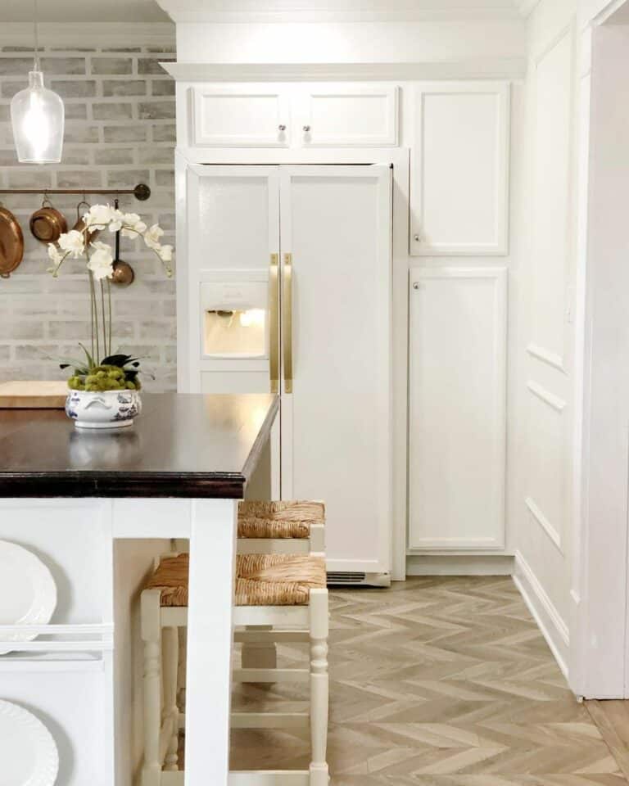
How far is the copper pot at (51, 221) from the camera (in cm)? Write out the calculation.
Opposite edges: (34, 212), (59, 238)
Physical size ≈ 18.1 cm
Size in the image = √((59 − 34)² + (238 − 212)²) = 36 px
Focal length ≈ 1040 px
Depth = focal length × physical size ÷ size in the image = 1040 × 18.1 ÷ 36 = 522.9 cm
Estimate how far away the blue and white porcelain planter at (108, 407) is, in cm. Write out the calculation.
Opposite edges: (64, 408), (141, 408)
Physical size ≈ 19.9 cm
Size in the image = 141 − 64 = 77 px
Depth = focal length × physical size ÷ size in the image = 1040 × 19.9 ÷ 77 = 268.8 cm
